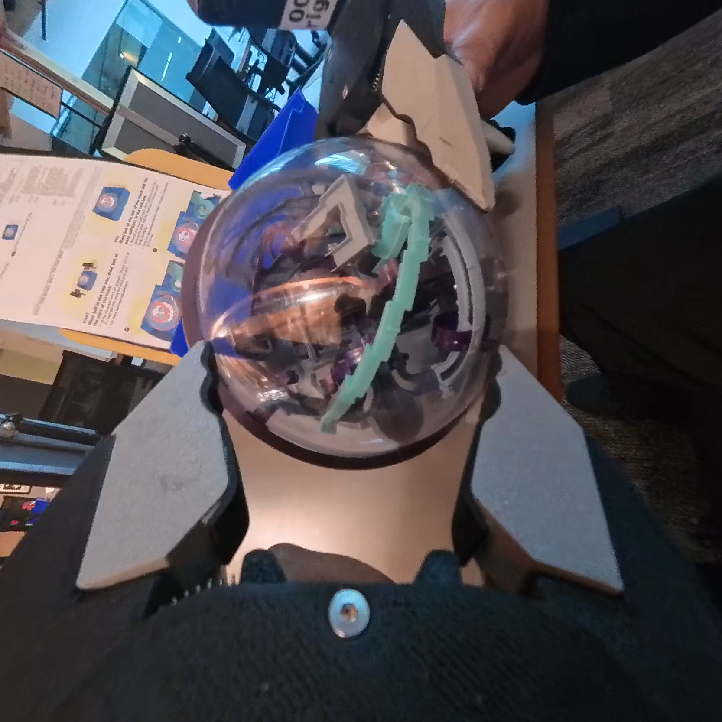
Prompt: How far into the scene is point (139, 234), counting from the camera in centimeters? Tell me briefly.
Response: Looking through the camera, point (139, 234) is about 53.0 centimeters away.

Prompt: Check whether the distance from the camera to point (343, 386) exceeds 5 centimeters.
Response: yes

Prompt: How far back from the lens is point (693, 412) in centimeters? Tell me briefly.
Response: The camera sees point (693, 412) at a depth of 31.9 centimeters.

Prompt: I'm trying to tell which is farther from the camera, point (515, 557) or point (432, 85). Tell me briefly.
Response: Of point (515, 557) and point (432, 85), the more distant from the viewpoint is point (432, 85).

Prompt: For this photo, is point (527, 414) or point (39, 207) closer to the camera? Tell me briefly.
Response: Between point (527, 414) and point (39, 207), the one more in the foreground is point (527, 414).

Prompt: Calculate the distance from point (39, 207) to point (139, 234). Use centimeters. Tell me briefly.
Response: Point (39, 207) and point (139, 234) sit about 16.2 centimeters from each other.

